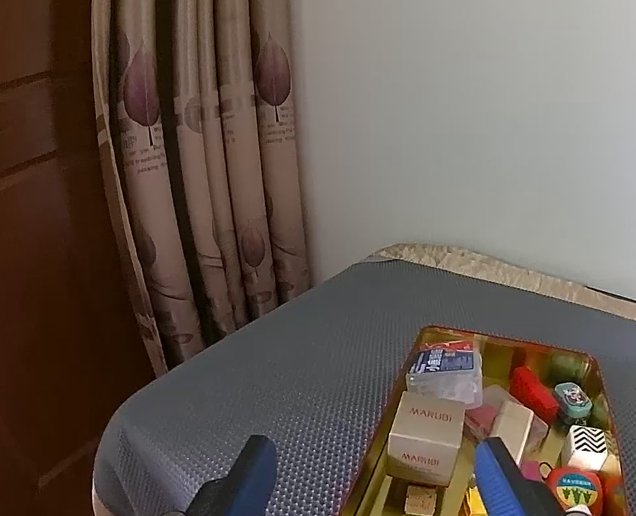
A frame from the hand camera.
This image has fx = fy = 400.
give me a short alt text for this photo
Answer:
gripper near a tray of small items
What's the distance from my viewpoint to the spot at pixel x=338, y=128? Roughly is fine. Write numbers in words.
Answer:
eighty-five centimetres
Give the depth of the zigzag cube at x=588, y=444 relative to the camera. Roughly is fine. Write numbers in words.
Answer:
twenty-four centimetres
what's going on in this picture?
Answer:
a gripper reaches toward a shiny gold tray full of small boxes and colorful items on a grey textured surface, with a leaf-patterned curtain and a pale wall behind.
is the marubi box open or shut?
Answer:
it looks shut.
